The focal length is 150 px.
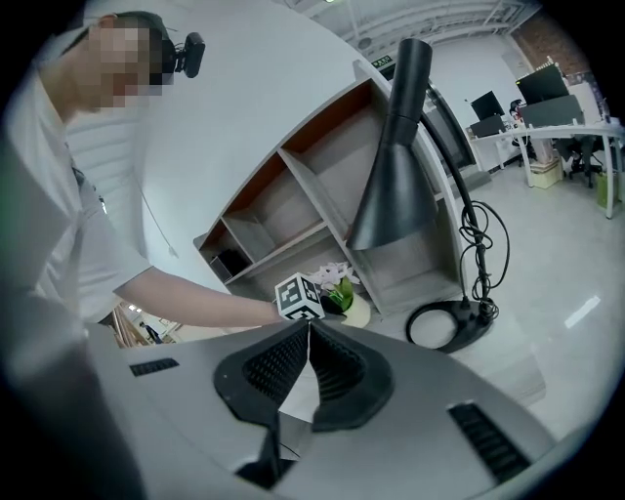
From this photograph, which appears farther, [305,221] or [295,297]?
[305,221]

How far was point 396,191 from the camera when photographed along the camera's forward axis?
0.510ft

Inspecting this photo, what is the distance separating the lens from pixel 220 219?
467 mm

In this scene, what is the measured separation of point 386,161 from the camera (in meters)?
0.16

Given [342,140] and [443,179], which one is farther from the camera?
[342,140]

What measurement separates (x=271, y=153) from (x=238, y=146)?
298mm

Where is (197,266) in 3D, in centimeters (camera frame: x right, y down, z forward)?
(-98.4, 14.9, 107.3)

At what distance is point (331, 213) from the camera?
0.37m

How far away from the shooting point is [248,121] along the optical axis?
410 mm

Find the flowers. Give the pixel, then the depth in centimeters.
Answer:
(337, 276), 39.8 centimeters

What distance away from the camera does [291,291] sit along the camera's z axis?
0.889ft

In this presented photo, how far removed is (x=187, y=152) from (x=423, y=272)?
3.992 ft

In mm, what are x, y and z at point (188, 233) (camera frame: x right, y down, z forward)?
(-906, -108, 893)

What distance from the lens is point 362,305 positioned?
39.7cm

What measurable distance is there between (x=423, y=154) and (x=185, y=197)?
114.3 cm

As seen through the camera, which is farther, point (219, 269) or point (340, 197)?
point (219, 269)

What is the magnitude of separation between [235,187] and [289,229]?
30.1 centimetres

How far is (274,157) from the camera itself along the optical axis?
0.33m
